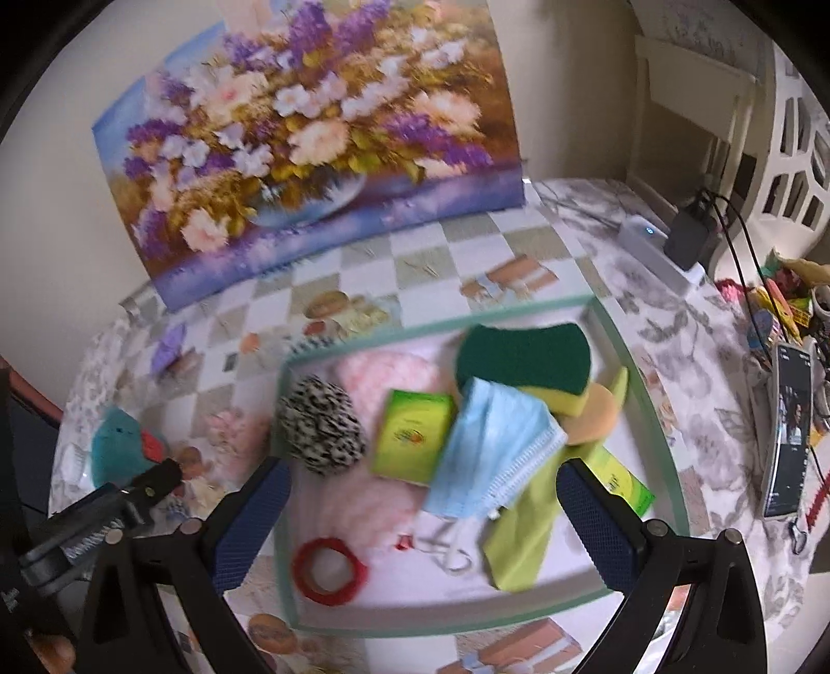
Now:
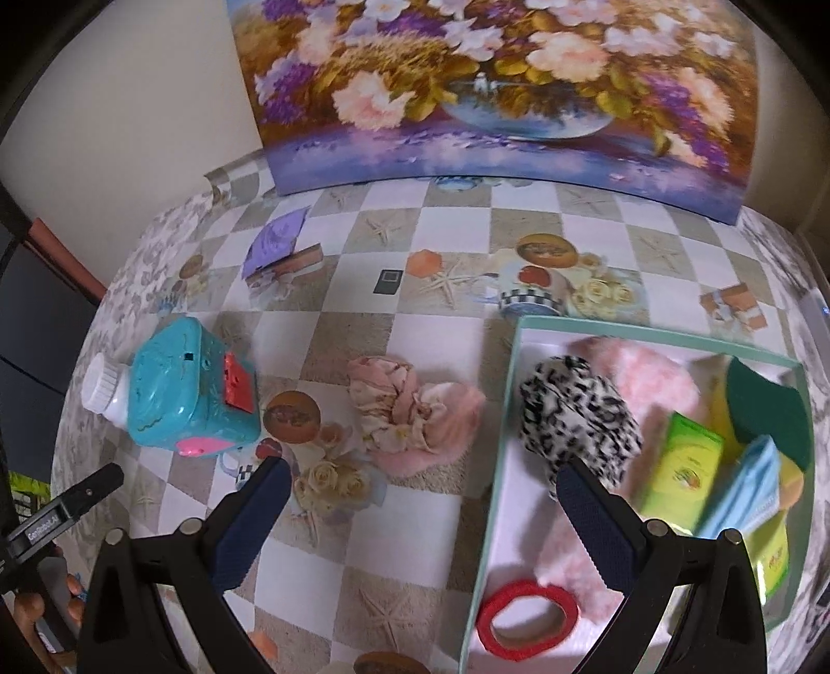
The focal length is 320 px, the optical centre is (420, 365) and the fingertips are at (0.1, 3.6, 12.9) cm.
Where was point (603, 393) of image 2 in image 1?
[319, 393]
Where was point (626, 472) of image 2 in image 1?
[366, 444]
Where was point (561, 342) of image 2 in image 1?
[320, 369]
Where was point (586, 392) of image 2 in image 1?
[304, 396]
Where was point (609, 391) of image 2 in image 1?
[325, 391]
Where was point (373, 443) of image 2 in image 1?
[220, 462]
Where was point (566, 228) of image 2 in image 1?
[342, 281]
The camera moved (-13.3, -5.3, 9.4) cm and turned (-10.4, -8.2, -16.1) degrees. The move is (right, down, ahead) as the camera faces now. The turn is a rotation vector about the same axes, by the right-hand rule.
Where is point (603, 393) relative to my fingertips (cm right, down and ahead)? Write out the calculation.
Same point in image 1: (319, 393)
Lens distortion: too large to triangulate
Depth ~ 14.4 cm
Right of the camera ~ 9.3 cm
Down from the camera ~ 1.4 cm
From the fingertips = (right, down, depth) - fingertips = (9.3, 1.4, 14.4) - (0.1, 3.6, 12.9) = (9.2, -2.2, 1.5) cm
Between the fingers? no
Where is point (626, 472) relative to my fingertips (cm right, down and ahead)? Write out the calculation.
Same point in image 1: (366, 444)
Lens distortion: too large to triangulate
Depth ~ 14.7 cm
Right of the camera ~ 11.7 cm
Down from the camera ~ 6.1 cm
From the fingertips = (right, down, depth) - fingertips = (11.7, 6.1, 14.7) - (0.1, 3.6, 12.9) = (11.6, 2.5, 1.8) cm
Between the fingers? no
